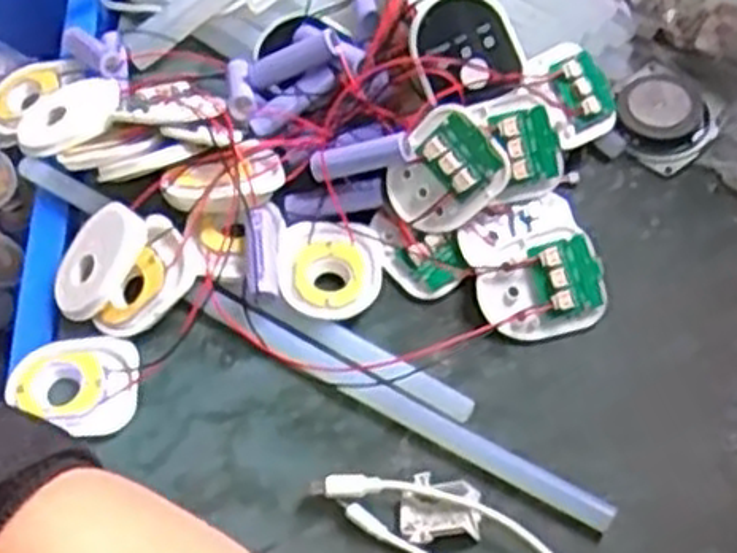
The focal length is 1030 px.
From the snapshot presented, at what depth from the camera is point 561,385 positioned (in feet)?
1.542

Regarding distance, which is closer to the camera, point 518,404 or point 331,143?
point 518,404

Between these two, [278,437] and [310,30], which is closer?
[278,437]

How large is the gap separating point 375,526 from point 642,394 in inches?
5.31

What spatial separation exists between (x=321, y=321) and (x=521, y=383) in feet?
0.320

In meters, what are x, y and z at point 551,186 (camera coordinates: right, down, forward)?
(0.089, -0.044, 0.498)

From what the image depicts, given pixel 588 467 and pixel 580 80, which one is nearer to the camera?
pixel 588 467

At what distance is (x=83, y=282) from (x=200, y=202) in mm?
68

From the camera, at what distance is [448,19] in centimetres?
49.1

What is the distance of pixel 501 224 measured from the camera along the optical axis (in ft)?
1.648

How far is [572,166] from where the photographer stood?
1.746 ft

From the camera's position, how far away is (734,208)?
20.14 inches

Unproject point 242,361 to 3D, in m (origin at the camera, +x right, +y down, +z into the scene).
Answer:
(-0.060, 0.040, 0.491)

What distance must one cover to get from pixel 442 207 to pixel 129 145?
162 millimetres

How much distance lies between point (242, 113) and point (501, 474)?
0.224m

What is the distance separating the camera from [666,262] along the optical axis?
50.3 cm

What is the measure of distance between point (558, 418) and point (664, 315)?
76 millimetres

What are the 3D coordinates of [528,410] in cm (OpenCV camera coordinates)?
(7.2, 6.1, 46.5)

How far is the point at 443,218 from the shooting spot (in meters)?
0.496

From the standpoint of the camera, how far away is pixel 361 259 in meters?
0.504

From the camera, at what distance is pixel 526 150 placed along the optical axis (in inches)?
19.42
